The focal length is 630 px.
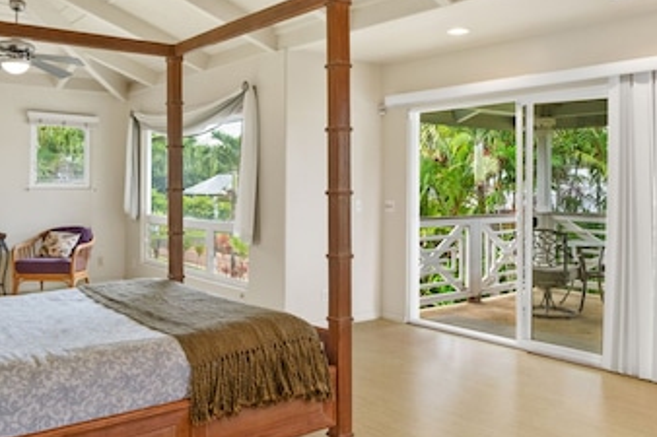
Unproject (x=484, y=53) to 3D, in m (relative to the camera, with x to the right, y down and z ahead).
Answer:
(1.26, -1.34, 5.06)

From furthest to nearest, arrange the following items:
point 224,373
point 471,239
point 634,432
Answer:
point 471,239, point 634,432, point 224,373

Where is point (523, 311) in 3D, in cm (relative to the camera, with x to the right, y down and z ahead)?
(151, 72, 496)

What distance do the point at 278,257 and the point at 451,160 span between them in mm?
2478

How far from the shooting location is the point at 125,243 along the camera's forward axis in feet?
27.1

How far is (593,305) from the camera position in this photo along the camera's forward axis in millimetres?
5594

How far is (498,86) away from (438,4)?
1.16 m

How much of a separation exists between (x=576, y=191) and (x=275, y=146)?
2455 mm

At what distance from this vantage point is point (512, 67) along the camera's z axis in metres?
4.88

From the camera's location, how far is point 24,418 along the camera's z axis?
217 cm

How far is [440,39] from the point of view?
191 inches

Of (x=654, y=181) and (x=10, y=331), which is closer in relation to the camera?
(x=10, y=331)

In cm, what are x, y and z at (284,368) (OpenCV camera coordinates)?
(-20, 66, 280)

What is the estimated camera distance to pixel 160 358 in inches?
98.3

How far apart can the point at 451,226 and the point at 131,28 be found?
3.71 m

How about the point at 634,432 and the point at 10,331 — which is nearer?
the point at 10,331

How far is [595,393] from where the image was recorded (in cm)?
399

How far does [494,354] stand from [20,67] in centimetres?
455

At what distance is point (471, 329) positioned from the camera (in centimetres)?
559

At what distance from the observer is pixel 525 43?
479 centimetres

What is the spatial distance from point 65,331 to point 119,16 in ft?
12.3

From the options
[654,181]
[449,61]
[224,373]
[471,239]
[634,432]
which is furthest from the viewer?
[471,239]

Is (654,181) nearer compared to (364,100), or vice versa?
(654,181)
